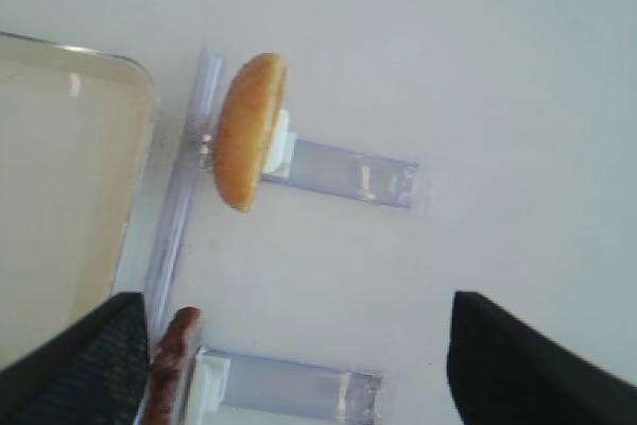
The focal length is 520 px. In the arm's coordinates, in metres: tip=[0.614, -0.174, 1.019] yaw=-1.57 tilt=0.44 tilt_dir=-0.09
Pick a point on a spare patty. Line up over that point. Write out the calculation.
Spare patty: at (167, 406)
Where the gripper would land: (282, 276)
Offset right in the image ~ -0.056 m
Offset up in the image ~ -0.057 m
Image right, in the arm's axes = (cos(yaw), sin(yaw)) = (cos(-1.57), sin(-1.57)) = (0.001, -1.000)
Image up, in the arm's axes = (-sin(yaw), cos(yaw)) = (1.000, 0.001)
Move = offset right * image right + offset up * image up = -0.056 * (0.001, -1.000) + (-0.057) * (1.000, 0.001) = (-0.057, 0.056) m
New position = tip + move = (0.614, -0.174) + (-0.057, 0.056) = (0.557, -0.118) m
Distance to move = sqrt((-0.057)**2 + 0.056**2) = 0.080 m
Lined up already (within 0.02 m)? 0.080 >= 0.02, so no
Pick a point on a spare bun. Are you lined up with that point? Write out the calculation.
Spare bun: at (245, 129)
Where the gripper would land: (282, 276)
Offset right in the image ~ -0.021 m
Offset up in the image ~ 0.079 m
Image right, in the arm's axes = (cos(yaw), sin(yaw)) = (cos(-1.57), sin(-1.57)) = (0.001, -1.000)
Image up, in the arm's axes = (-sin(yaw), cos(yaw)) = (1.000, 0.001)
Move = offset right * image right + offset up * image up = -0.021 * (0.001, -1.000) + 0.079 * (1.000, 0.001) = (0.079, 0.021) m
New position = tip + move = (0.614, -0.174) + (0.079, 0.021) = (0.693, -0.153) m
Distance to move = sqrt(0.079**2 + 0.021**2) = 0.082 m
Lined up (within 0.02 m)? 0.082 >= 0.02, so no
